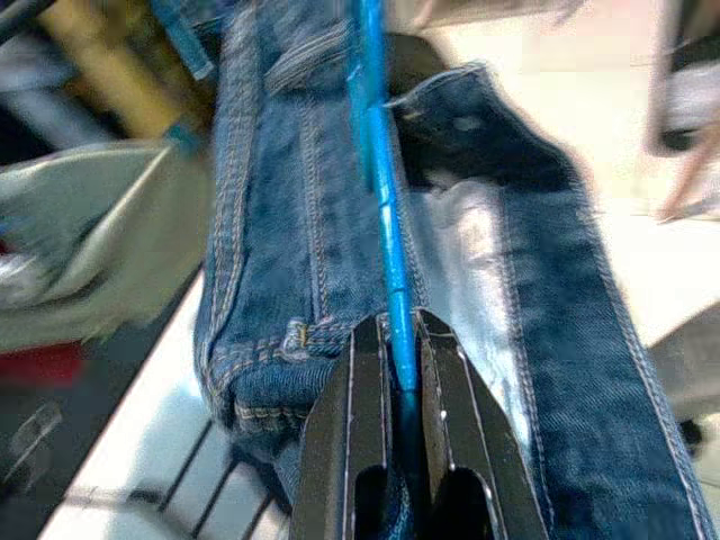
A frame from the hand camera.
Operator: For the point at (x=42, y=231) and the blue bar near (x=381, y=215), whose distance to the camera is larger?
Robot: point at (x=42, y=231)
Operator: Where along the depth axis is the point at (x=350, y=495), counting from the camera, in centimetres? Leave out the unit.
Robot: 6.2
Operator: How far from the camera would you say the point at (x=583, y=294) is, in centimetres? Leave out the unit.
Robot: 16.6
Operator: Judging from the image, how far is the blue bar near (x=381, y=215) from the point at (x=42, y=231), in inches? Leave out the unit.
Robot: 15.0
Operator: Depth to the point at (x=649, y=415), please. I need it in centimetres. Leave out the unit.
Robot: 13.3
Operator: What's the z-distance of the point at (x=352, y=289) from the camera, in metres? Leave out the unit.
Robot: 0.150
